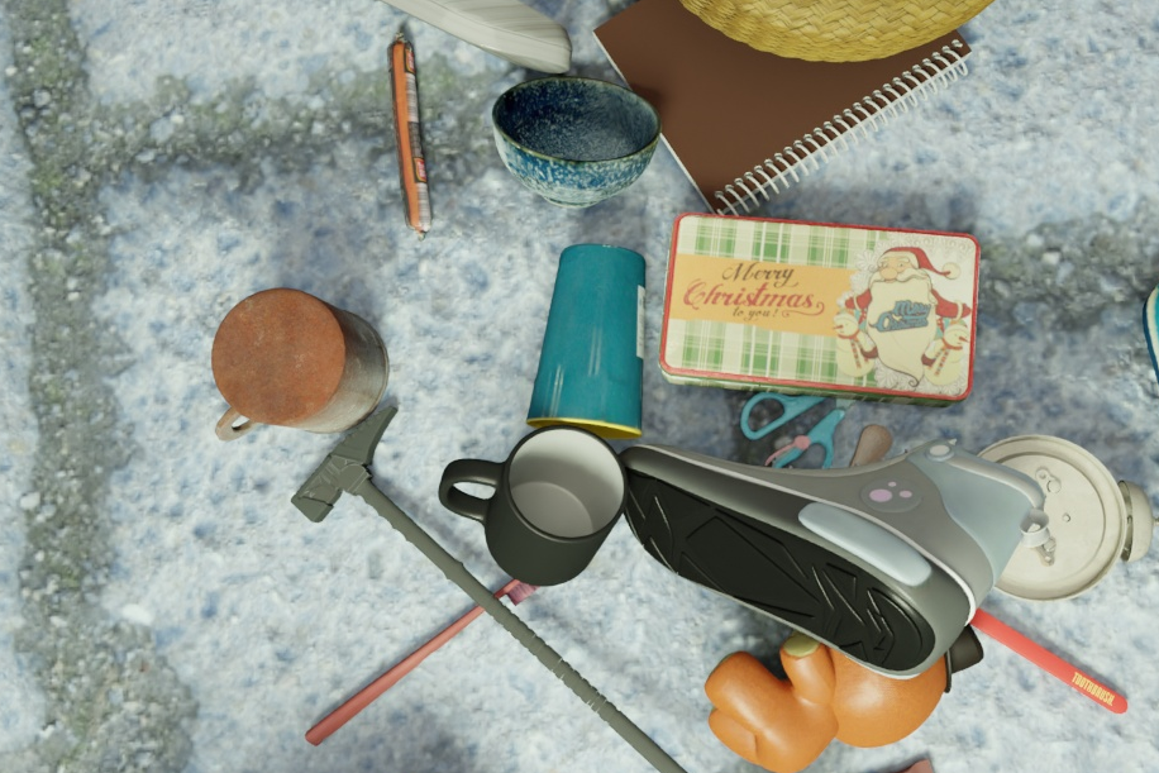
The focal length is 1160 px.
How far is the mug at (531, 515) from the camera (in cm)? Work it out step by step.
Edge pixels: (438, 497), (624, 497)
True size across the view ≈ 11.9 cm
Size in the image = 624 - 438 = 186 px
Distance = focal length * true size / size in the image = 1160 * 11.9 / 186 = 74.2 cm
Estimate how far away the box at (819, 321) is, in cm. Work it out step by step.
Edge pixels: (665, 295), (978, 321)
True size across the view ≈ 21.0 cm
Size in the image = sqrt((978 - 665)^2 + (321 - 295)^2) = 314 px
Distance = focal length * true size / size in the image = 1160 * 21.0 / 314 = 77.6 cm
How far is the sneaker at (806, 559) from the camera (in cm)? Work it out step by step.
Edge pixels: (625, 448), (972, 617)
True size across the view ≈ 24.1 cm
Size in the image = sqrt((972 - 625)^2 + (617 - 448)^2) = 386 px
Distance = focal length * true size / size in the image = 1160 * 24.1 / 386 = 72.4 cm
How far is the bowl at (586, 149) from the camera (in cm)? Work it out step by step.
Edge pixels: (492, 130), (660, 130)
True size across the view ≈ 11.4 cm
Size in the image = 660 - 492 = 168 px
Distance = focal length * true size / size in the image = 1160 * 11.4 / 168 = 78.7 cm
